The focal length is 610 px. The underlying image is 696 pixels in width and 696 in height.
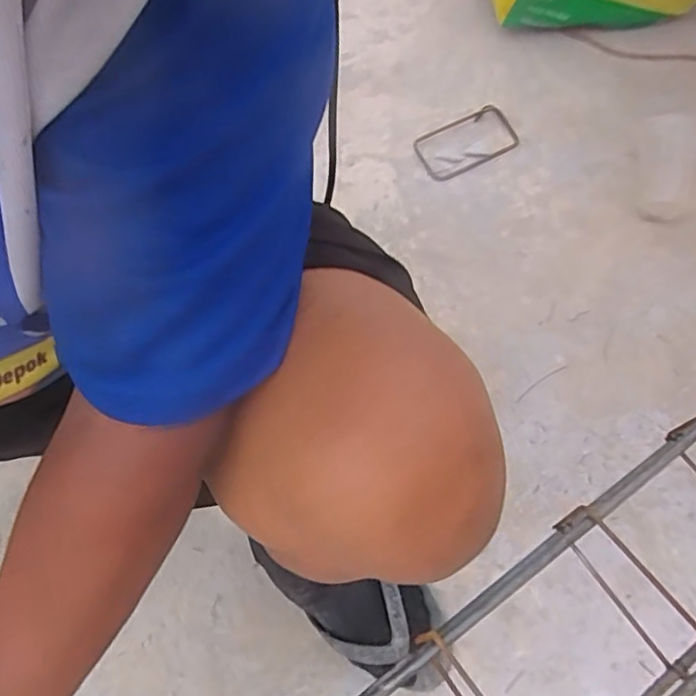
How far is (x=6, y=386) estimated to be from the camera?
30.7cm

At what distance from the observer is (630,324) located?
32.46 inches

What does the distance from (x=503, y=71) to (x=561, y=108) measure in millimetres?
131

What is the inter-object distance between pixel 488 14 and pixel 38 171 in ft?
3.886

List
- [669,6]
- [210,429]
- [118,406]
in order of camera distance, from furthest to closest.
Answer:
[669,6] > [210,429] > [118,406]

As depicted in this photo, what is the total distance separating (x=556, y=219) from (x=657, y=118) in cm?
26.1

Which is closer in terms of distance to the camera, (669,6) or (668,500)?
(668,500)

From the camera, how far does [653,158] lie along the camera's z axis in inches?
36.23

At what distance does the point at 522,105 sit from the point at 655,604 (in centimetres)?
77.1

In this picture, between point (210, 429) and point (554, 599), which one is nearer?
point (210, 429)

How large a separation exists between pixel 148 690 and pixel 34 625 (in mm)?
406

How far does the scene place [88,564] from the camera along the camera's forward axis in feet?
1.018

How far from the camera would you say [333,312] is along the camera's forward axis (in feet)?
0.926

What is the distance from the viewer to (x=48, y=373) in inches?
12.33

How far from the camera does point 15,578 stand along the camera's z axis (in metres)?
0.309

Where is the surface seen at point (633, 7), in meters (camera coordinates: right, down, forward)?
(0.482, -0.575, 1.032)

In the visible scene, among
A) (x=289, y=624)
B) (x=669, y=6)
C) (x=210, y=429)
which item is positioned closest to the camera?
(x=210, y=429)

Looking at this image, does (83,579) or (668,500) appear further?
(668,500)

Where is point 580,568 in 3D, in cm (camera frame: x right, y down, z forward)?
(26.3, 24.9, 69.0)

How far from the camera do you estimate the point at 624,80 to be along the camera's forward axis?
1.030m

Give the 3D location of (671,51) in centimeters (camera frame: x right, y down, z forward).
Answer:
(59.0, -54.0, 111.4)

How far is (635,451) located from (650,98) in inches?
23.62

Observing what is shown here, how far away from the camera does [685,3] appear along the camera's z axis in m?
1.013
